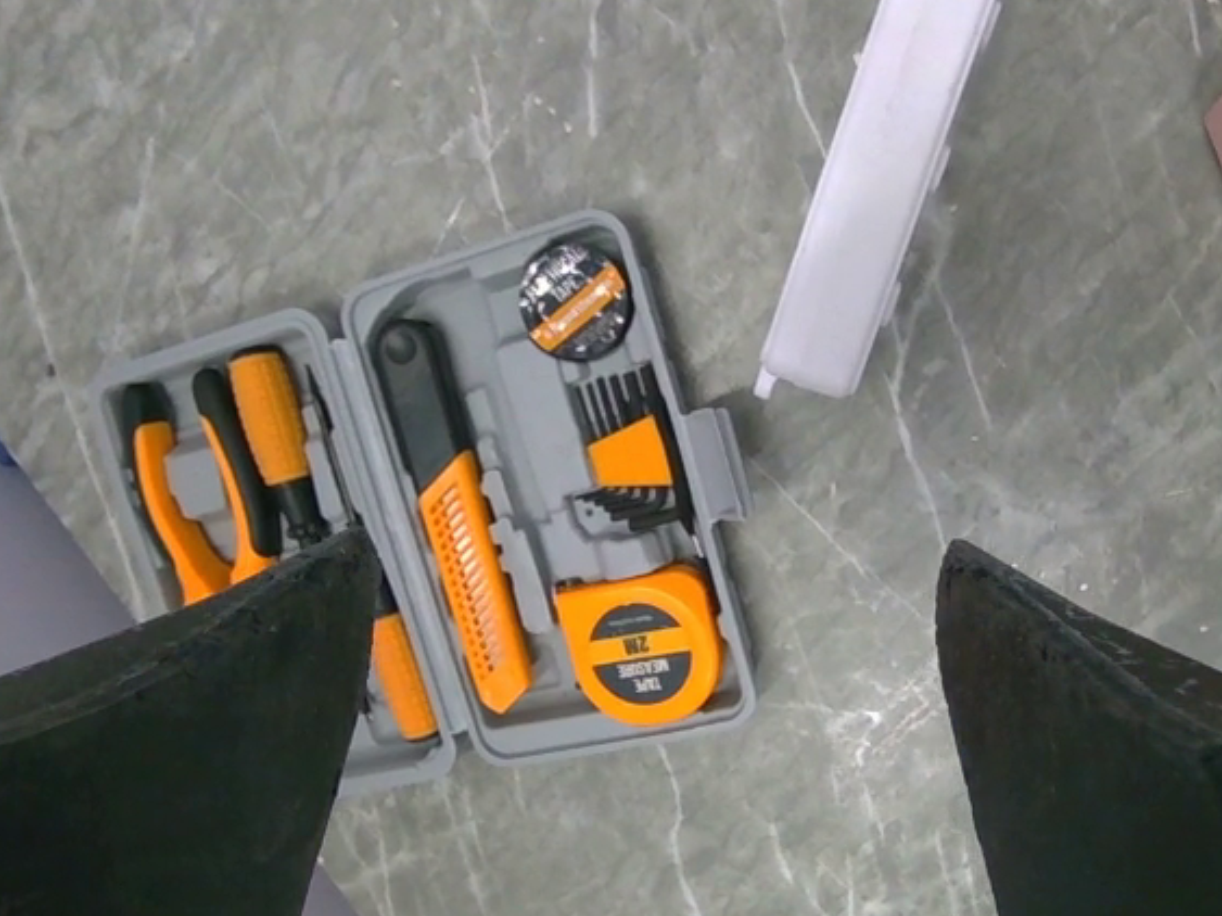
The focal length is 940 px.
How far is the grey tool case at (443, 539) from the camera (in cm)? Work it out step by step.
Physical size: about 20.1 cm
Edge pixels: (362, 287), (515, 762)
Apparent size = sqrt((515 - 362)^2 + (762 - 287)^2) = 499 px
Depth = focal length * physical size / apparent size = 940 * 20.1 / 499 = 37.9 cm
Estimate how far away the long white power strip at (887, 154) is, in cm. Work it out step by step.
Physical size: about 3.2 cm
Edge pixels: (833, 136), (942, 173)
Apparent size = sqrt((942 - 833)^2 + (173 - 136)^2) = 115 px
Depth = focal length * physical size / apparent size = 940 * 3.2 / 115 = 26.2 cm
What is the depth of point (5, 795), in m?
0.067
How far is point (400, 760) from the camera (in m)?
0.396
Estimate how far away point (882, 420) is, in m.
0.352
